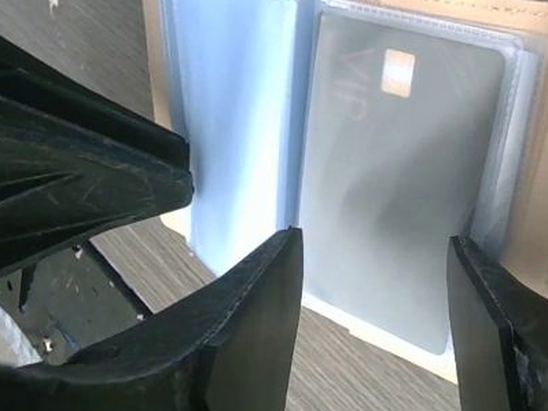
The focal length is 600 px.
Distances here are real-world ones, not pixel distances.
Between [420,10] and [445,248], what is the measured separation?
61 millimetres

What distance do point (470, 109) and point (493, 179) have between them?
0.058 ft

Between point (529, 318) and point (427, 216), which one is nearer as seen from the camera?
point (529, 318)

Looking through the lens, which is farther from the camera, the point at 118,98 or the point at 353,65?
the point at 118,98

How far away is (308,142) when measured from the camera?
0.17 meters

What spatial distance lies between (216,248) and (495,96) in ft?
0.39

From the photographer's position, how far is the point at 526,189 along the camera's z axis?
0.13 meters

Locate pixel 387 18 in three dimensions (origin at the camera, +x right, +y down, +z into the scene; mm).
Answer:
(29, -47, 145)

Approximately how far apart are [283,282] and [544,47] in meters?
0.08

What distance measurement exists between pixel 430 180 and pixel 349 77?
1.38 inches

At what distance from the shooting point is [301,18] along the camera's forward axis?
160 millimetres

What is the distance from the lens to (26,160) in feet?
0.59

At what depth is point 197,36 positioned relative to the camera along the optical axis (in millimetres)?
193

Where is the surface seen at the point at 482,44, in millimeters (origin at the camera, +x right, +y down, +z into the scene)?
(48, -37, 129)

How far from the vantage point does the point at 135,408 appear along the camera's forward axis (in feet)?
0.18

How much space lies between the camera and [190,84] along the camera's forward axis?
0.20 metres

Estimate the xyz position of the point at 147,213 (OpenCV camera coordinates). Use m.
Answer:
(-0.040, 0.002, 0.203)

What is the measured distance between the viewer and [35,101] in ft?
0.63

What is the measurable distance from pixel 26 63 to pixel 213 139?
5.8 cm

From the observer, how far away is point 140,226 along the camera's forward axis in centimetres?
26.9

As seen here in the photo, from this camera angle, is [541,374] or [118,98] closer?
[541,374]

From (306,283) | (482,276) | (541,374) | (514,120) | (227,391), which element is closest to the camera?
(541,374)

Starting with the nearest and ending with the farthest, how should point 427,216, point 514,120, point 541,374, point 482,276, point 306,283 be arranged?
point 541,374 < point 482,276 < point 514,120 < point 427,216 < point 306,283
